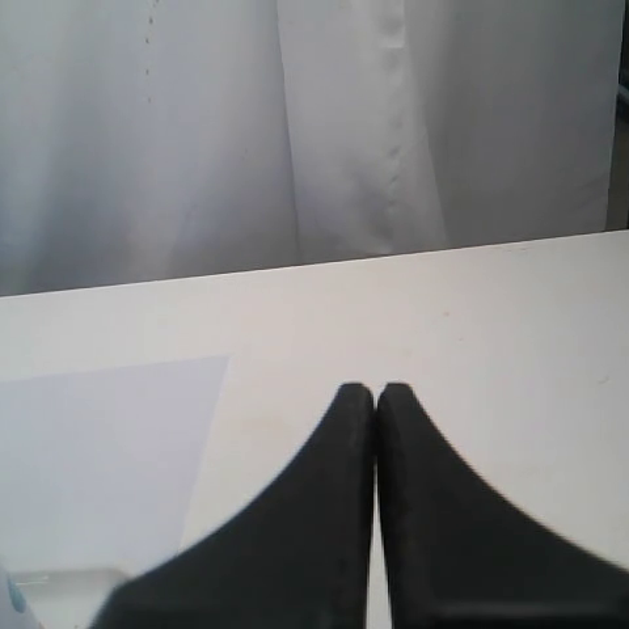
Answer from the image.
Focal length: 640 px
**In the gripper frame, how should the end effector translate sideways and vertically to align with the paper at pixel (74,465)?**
20.4 cm to the left, 20.4 cm down

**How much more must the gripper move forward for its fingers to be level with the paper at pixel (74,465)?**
28.9 cm

